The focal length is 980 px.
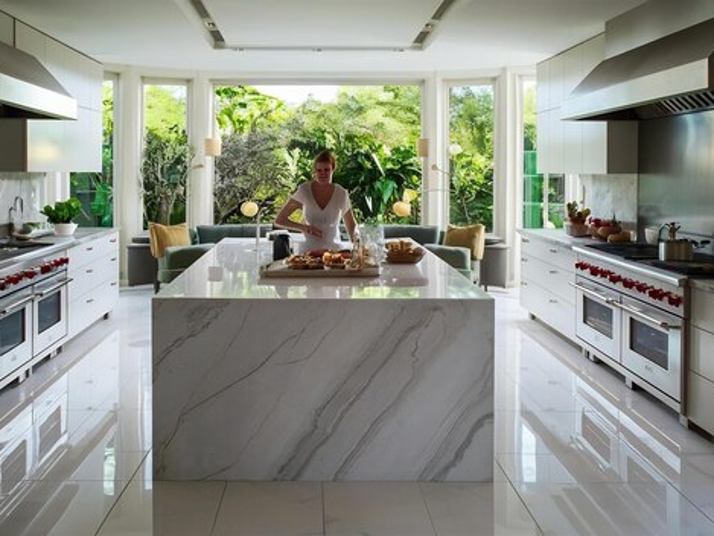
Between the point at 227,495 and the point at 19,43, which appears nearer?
the point at 227,495

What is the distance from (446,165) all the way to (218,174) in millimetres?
2938

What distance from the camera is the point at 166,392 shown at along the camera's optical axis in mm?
4205

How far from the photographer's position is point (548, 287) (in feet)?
27.2

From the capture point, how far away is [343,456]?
4.26 metres

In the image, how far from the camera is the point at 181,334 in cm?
418

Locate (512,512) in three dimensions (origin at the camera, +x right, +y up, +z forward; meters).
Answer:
(0.61, -0.96, 3.87)

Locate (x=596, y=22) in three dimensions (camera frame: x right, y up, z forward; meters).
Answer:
(1.80, 1.85, 7.44)

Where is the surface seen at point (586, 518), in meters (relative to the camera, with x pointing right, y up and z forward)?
(0.89, -0.97, 3.82)

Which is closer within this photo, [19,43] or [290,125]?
[19,43]

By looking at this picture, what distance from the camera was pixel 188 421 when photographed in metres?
4.22

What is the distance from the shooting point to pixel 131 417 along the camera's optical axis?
17.5ft

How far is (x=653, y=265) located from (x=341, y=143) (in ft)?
24.8

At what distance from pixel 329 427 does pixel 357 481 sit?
0.87 ft

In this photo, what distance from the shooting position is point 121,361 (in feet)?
23.1

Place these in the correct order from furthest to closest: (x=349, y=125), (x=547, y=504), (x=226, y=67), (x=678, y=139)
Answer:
(x=349, y=125) → (x=226, y=67) → (x=678, y=139) → (x=547, y=504)

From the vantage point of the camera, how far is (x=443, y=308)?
13.9 ft

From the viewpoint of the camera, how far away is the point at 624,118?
7.36 m

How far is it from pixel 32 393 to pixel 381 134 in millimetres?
8292

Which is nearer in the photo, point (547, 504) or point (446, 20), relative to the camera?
point (547, 504)

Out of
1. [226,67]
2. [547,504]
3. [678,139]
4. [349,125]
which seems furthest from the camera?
[349,125]

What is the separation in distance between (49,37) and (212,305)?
15.9 feet

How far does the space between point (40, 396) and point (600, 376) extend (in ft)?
12.0
